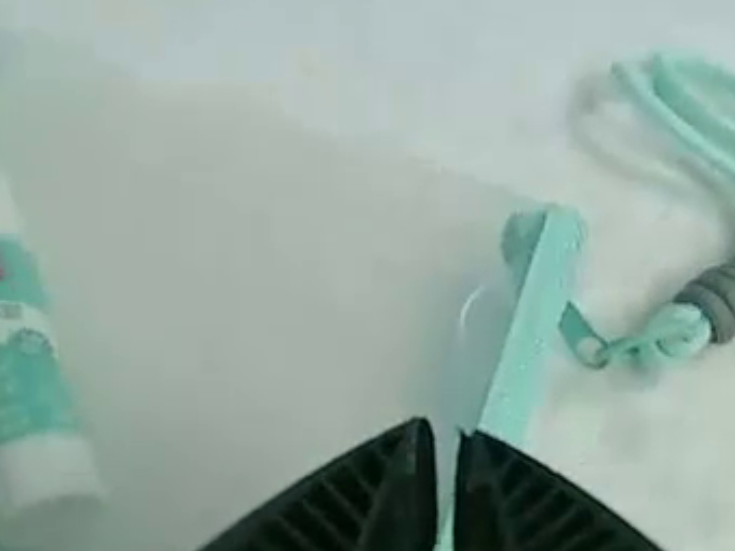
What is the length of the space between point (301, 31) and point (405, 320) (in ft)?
0.33

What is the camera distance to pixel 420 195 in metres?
0.24

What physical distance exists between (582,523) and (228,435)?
10.2 centimetres

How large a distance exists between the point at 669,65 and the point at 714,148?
32mm

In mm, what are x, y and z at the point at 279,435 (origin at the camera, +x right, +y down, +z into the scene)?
(-18, 32, 200)

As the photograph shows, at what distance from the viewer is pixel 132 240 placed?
227mm

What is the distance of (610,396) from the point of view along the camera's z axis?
0.703 ft

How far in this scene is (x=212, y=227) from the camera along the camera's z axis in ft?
0.76

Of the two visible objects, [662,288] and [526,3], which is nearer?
[662,288]

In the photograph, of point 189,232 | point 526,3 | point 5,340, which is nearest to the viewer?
point 5,340

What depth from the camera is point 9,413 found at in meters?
0.17

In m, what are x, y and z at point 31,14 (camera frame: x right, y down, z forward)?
(-0.086, -0.067, 0.269)

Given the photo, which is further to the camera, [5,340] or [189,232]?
[189,232]

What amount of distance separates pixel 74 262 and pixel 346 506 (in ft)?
0.40

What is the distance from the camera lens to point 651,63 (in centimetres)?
28.7

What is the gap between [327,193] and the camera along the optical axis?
0.792 ft

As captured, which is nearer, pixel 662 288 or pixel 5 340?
pixel 5 340

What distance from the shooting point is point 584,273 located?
23.5 centimetres

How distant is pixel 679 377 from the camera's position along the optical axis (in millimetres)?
219

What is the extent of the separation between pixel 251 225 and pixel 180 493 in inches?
2.67

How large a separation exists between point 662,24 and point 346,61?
0.341 feet

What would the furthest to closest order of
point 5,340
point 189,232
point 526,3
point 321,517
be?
point 526,3 → point 189,232 → point 5,340 → point 321,517

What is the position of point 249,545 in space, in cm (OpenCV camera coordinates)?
(-1.3, 3.0, 11.0)
